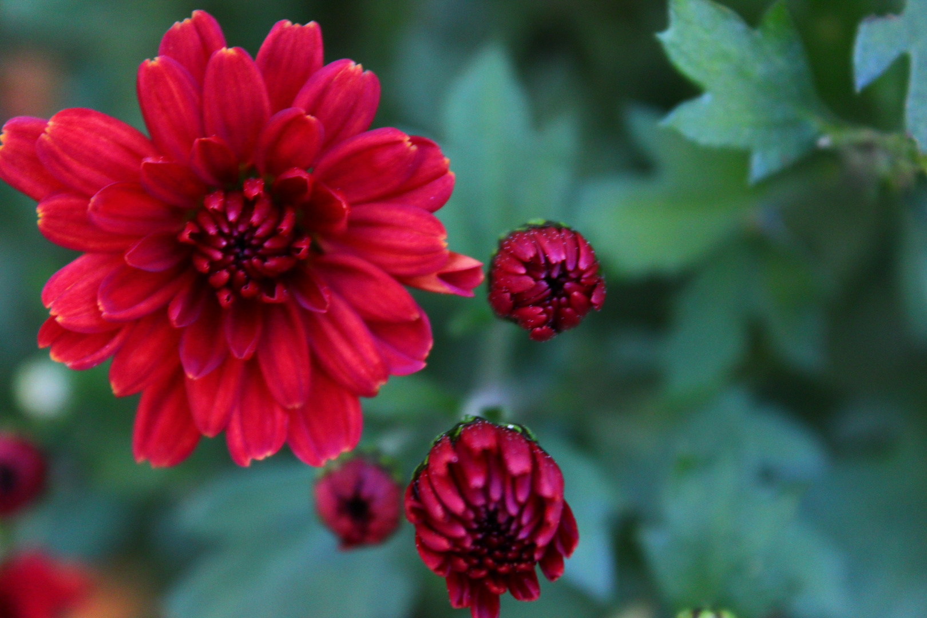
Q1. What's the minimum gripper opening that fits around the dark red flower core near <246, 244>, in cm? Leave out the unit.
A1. 1.5

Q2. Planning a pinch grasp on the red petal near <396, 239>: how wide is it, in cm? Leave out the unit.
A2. 0.8

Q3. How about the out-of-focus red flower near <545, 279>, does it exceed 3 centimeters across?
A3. No

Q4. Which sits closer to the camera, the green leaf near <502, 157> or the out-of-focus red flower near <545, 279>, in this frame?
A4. out-of-focus red flower

